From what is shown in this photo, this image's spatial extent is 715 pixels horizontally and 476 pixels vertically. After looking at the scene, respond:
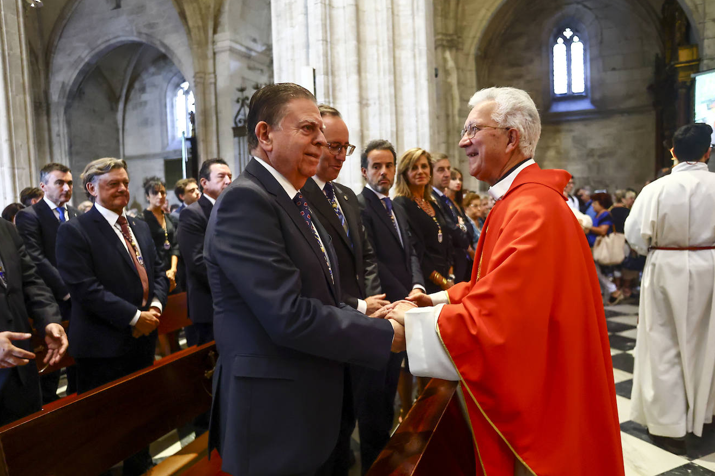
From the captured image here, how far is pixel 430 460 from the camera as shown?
5.11ft

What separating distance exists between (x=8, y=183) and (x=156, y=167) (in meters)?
11.4

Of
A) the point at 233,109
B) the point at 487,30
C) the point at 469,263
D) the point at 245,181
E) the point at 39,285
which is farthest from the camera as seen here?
the point at 487,30

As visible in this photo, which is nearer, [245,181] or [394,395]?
[245,181]

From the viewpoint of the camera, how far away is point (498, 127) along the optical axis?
1.79 metres

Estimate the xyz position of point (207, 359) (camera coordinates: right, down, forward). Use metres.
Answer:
(-0.80, 0.64, 2.68)

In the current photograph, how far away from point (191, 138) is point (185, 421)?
11.7 metres

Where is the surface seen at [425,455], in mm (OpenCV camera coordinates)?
(204, 646, 1499)

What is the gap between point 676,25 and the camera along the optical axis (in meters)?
12.2

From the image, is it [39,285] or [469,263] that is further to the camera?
[469,263]

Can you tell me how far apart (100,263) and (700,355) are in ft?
12.6

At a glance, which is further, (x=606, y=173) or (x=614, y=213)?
(x=606, y=173)

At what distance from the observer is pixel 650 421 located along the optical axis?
3.31 meters

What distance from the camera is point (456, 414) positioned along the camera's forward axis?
1.98 meters

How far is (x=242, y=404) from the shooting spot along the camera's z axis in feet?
4.63

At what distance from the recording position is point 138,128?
18.7 meters

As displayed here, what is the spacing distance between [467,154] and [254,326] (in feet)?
3.40

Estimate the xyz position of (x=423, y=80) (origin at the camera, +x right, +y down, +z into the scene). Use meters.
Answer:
(0.77, -1.82, 5.82)

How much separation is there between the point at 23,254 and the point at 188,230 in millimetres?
1123

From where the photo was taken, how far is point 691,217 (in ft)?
10.8

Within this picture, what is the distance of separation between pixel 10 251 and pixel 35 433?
1.19 m

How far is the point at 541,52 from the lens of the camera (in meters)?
16.0

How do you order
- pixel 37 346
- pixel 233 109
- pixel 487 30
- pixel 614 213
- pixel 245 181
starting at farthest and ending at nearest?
pixel 487 30
pixel 233 109
pixel 614 213
pixel 37 346
pixel 245 181
